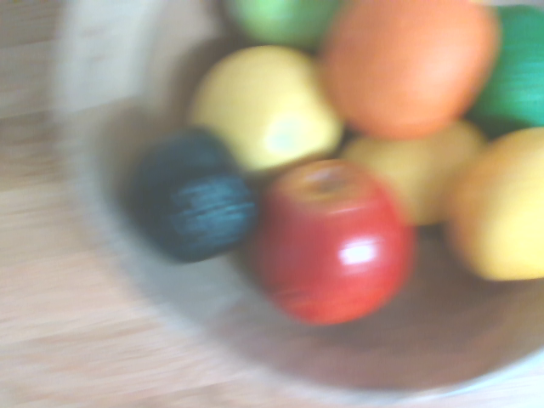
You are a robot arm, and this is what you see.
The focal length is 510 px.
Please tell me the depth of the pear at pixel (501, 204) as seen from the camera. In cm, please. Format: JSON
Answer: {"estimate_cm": 23.5}
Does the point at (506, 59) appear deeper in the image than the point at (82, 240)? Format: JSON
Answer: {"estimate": false}
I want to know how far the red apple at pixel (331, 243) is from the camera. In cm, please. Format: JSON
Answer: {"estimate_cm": 22.8}
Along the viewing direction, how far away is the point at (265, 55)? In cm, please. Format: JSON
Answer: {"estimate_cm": 25.7}
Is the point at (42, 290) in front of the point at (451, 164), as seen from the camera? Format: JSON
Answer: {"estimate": false}
